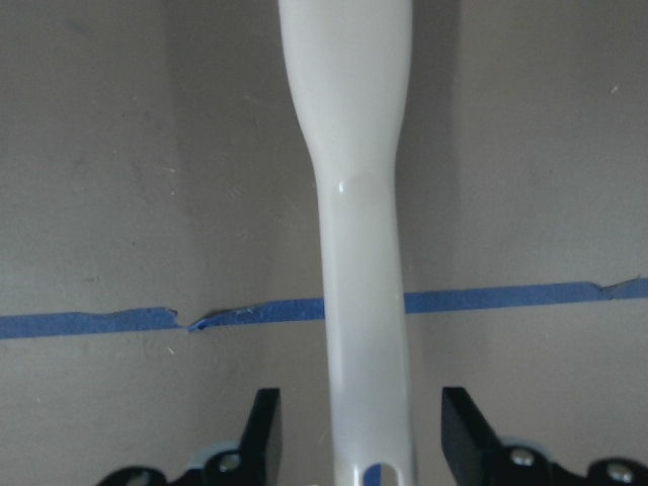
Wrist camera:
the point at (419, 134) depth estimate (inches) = 7.6
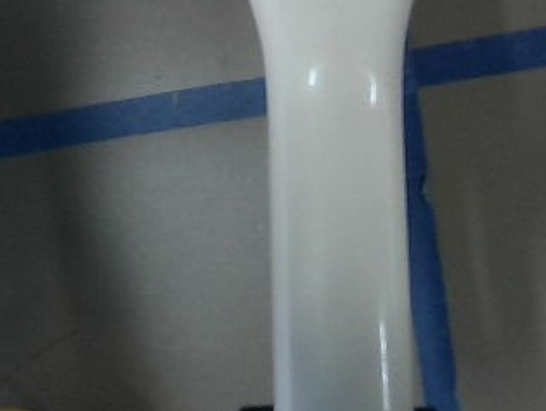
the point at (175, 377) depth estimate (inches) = 9.2
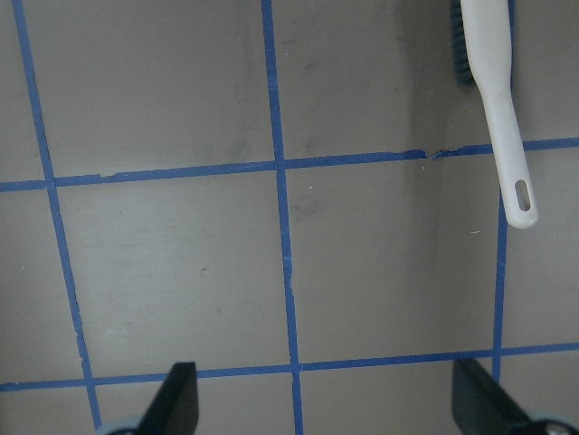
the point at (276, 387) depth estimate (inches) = 19.8
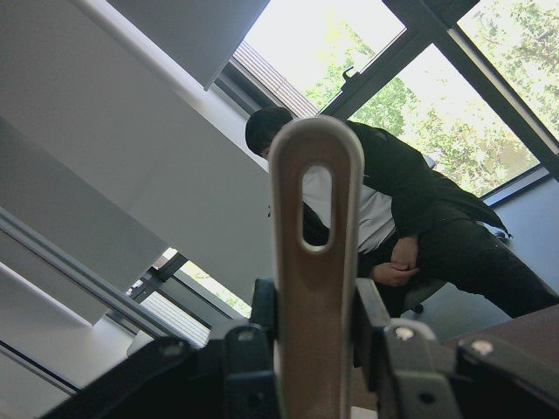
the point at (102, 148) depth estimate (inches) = 81.9
